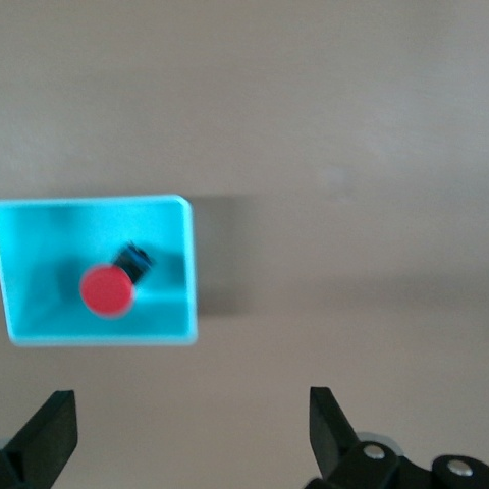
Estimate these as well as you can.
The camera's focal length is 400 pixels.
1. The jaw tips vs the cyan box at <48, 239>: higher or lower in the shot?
lower
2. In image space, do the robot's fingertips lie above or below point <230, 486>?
above
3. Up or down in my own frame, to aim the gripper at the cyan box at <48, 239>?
up
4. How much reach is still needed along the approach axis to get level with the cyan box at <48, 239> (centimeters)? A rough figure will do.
18 cm
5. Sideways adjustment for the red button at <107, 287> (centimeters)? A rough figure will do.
left by 7 cm
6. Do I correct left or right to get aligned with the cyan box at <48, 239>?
left
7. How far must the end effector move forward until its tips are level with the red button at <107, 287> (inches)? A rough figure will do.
5 in
